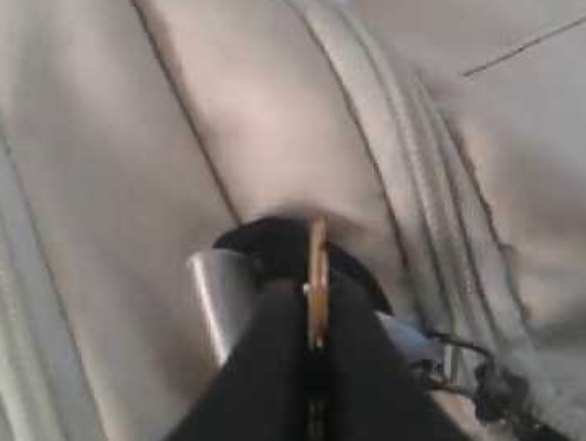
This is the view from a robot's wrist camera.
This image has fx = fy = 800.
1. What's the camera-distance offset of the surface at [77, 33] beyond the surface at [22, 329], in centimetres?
Taking the surface at [22, 329] as the reference, the surface at [77, 33] is farther away by 3.2 centimetres.
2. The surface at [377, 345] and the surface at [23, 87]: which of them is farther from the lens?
Out of the surface at [377, 345] and the surface at [23, 87], the one further from the camera is the surface at [23, 87].
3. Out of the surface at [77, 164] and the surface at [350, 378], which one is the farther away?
From the camera's viewpoint, the farther of the surface at [77, 164] and the surface at [350, 378] is the surface at [77, 164].
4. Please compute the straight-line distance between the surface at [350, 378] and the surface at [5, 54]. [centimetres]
Measured point to point, the surface at [350, 378] and the surface at [5, 54] are 12.5 centimetres apart.
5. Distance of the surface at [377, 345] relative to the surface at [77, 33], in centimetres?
Measured point to point, the surface at [77, 33] and the surface at [377, 345] are 11.9 centimetres apart.
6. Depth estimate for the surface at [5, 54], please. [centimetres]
Along the camera's viewing axis, the surface at [5, 54] is 17.8 centimetres out.
